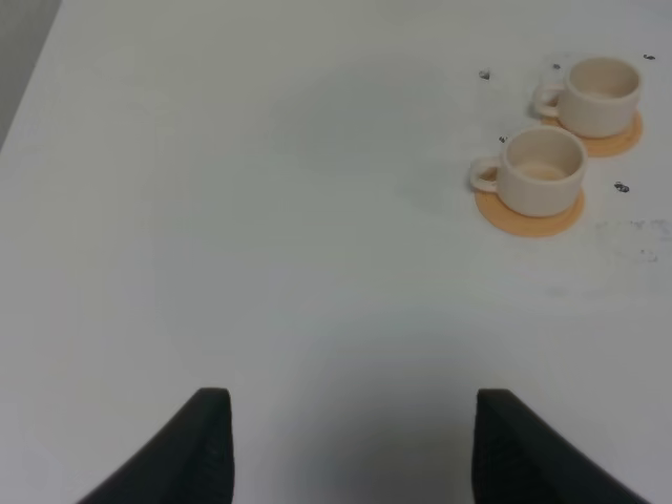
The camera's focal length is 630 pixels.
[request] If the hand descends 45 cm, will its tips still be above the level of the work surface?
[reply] no
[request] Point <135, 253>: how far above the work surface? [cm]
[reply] 0.0 cm
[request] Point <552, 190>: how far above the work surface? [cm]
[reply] 3.5 cm
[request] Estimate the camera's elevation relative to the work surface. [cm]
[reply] 32.8 cm
